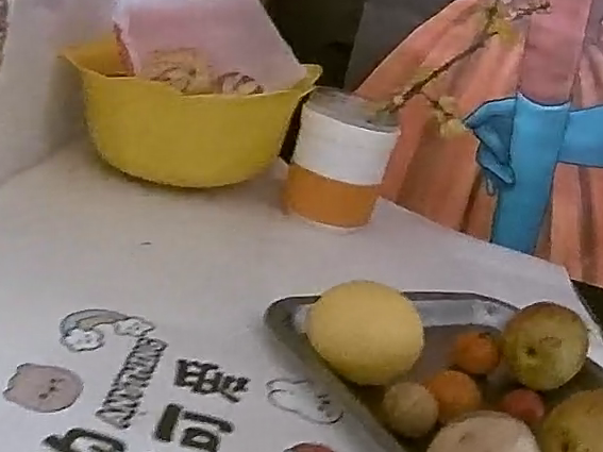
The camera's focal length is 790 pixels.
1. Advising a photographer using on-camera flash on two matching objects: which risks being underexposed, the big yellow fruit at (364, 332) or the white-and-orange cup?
The white-and-orange cup.
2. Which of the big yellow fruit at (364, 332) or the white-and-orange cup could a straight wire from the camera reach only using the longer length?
The white-and-orange cup.
